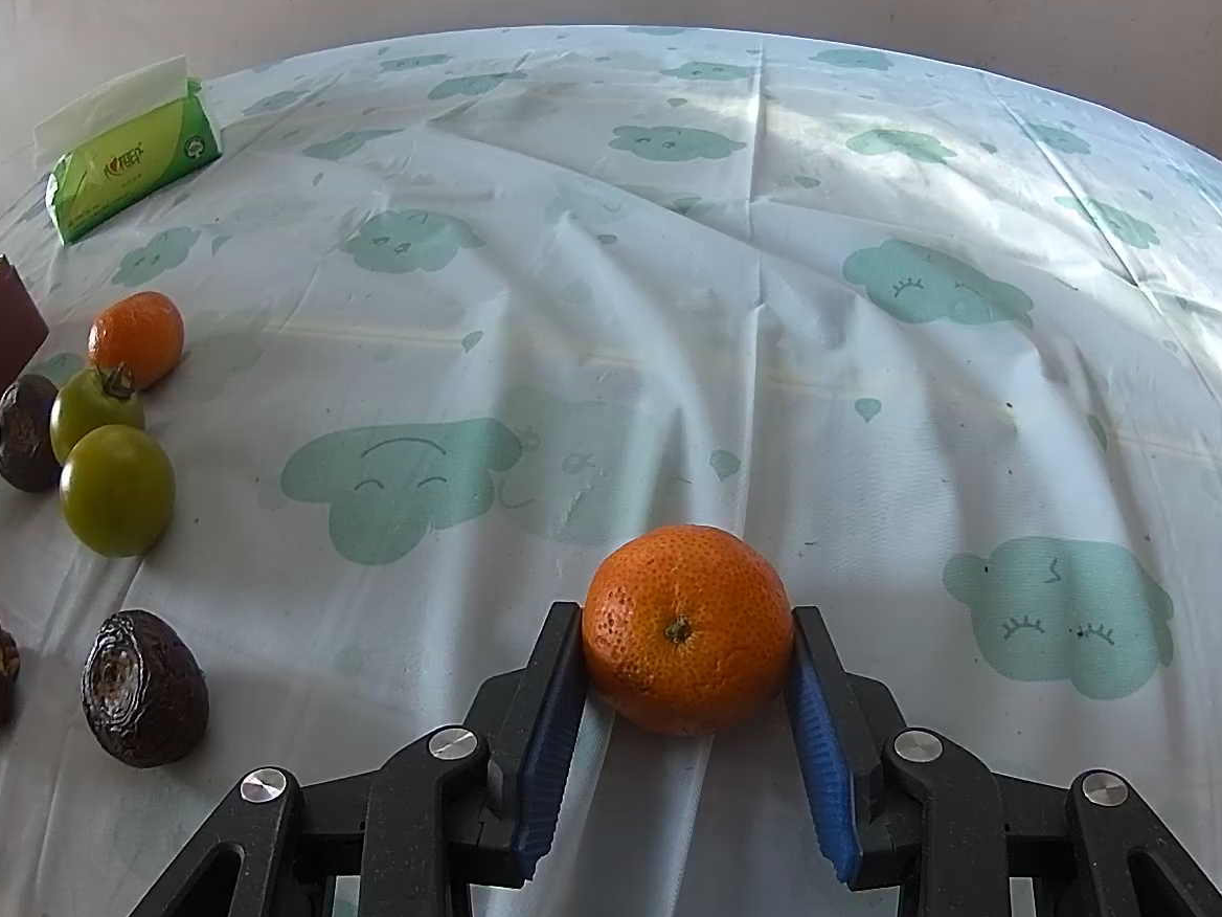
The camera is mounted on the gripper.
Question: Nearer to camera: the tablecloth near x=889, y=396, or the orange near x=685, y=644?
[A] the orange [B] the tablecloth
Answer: A

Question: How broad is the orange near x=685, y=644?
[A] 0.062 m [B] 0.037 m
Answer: B

